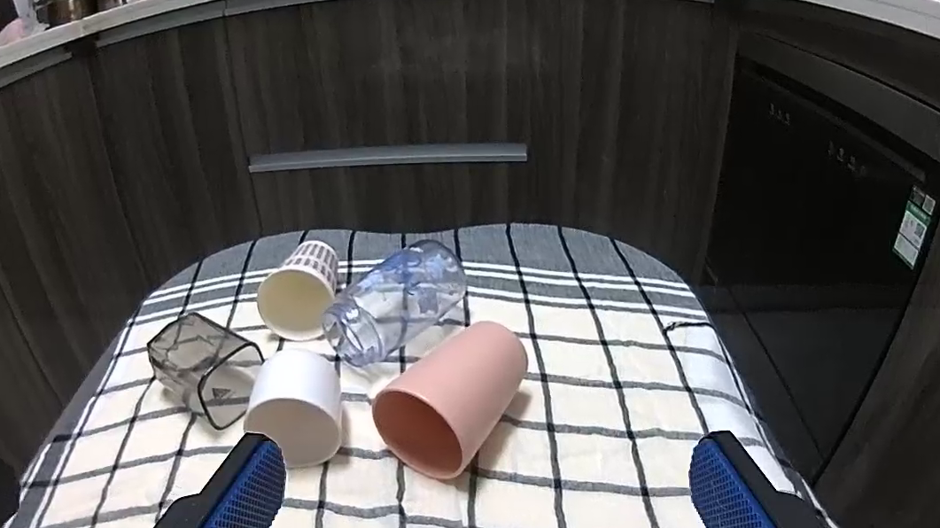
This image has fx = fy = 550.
Hit the white cup at x=293, y=408 sideways toward the nearest side edge of the frame. Which way is that, left or right? Return JSON.
=> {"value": "left"}
If you traced a finger across the picture starting from its right side, would it hit the white cup at x=293, y=408 after the pink cup at x=441, y=408? Return JSON.
=> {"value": "yes"}
